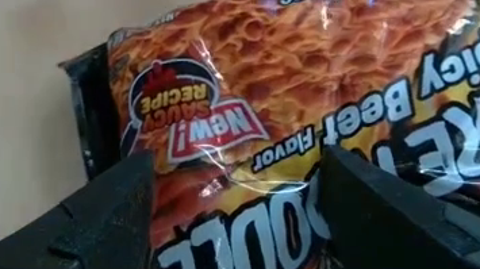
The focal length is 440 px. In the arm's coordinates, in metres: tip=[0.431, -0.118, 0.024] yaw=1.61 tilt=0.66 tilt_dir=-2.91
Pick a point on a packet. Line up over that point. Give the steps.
Packet: at (345, 114)
Spot straight below the gripper: (248, 175)
Offset right in the image ≈ 0.023 m
Offset up in the image ≈ 0.013 m
Image right, in the arm's axes = (cos(yaw), sin(yaw)) = (cos(1.61), sin(1.61)) = (-0.039, 0.999)
Image up, in the arm's axes = (-sin(yaw), cos(yaw)) = (-0.999, -0.039)
Move = offset right · image right + offset up · image up = 0.023 · (-0.039, 0.999) + 0.013 · (-0.999, -0.039) = (-0.014, 0.022) m
Target = tip + move = (0.431, -0.118) + (-0.014, 0.022) = (0.417, -0.096) m
Distance to move = √((-0.014)² + 0.022²) = 0.026 m
Already lined up (within 0.02 m)? 0.026 ≥ 0.02, so no
